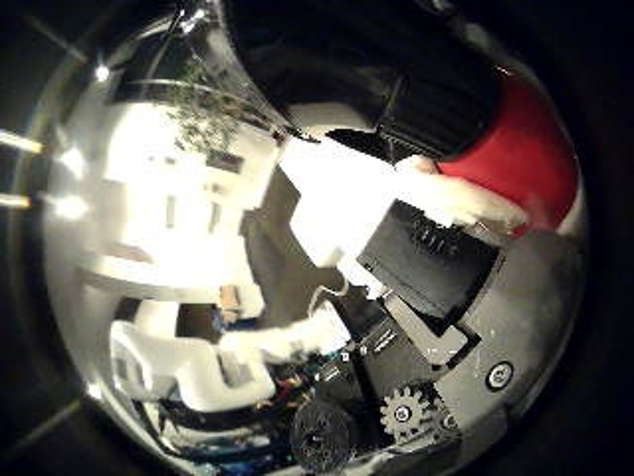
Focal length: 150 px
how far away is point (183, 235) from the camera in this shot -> Somewhere near 2817 mm.
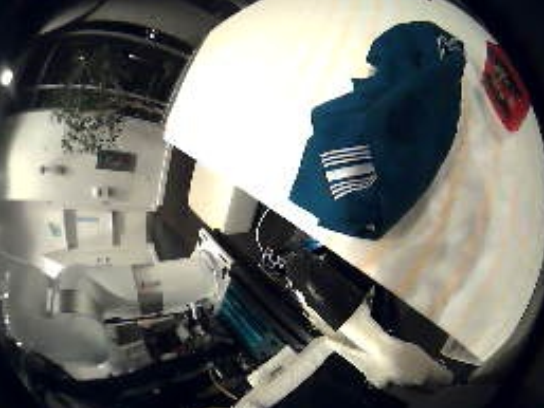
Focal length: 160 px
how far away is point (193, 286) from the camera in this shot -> Somewhere near 267 mm.
